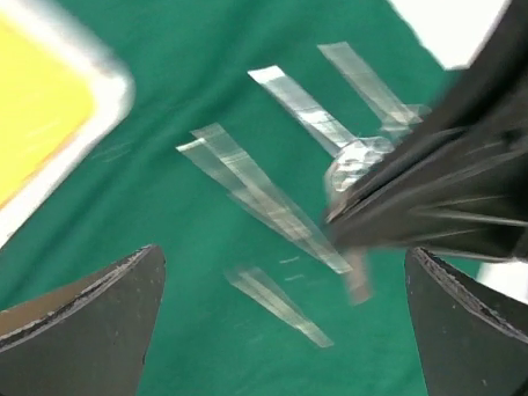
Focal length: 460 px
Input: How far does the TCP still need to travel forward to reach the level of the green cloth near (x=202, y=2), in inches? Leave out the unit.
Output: 12.6
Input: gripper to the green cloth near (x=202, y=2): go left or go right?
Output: left
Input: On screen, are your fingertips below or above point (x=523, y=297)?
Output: above
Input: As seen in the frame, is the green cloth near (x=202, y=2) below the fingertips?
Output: no
